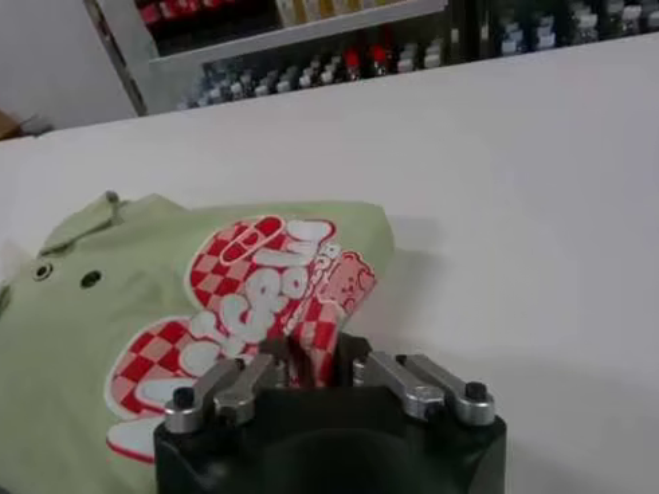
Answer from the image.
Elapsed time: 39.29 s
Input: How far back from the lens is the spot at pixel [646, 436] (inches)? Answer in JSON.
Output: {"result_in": 6.8}
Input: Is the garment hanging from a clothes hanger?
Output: No, the garment is lying on a flat surface.
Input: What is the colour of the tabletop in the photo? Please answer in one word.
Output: White
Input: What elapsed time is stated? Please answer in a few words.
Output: 39.29 seconds
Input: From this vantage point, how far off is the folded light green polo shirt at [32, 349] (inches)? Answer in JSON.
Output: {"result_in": 10.4}
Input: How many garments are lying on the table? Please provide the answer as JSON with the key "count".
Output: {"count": 1}
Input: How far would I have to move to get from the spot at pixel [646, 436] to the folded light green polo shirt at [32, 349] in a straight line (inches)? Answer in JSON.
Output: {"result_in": 12.5}
